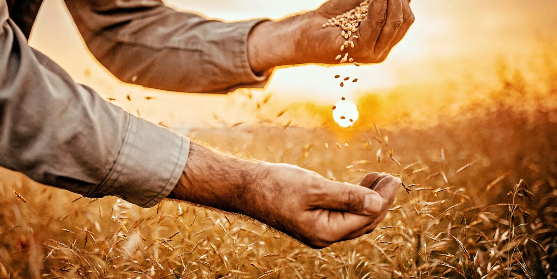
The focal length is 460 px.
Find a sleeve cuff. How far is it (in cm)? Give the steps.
Pixel: (146, 164)
Opposite edges: (120, 196), (172, 131)
Apparent size = √((172 − 120)² + (196 − 131)²) = 83 px
Physical size ≈ 8.7 cm
Depth = focal length × physical size ÷ apparent size = 460 × 8.7 ÷ 83 = 48.2 cm
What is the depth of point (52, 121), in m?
0.428
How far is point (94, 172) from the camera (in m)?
0.453
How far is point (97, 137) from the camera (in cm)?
44.1
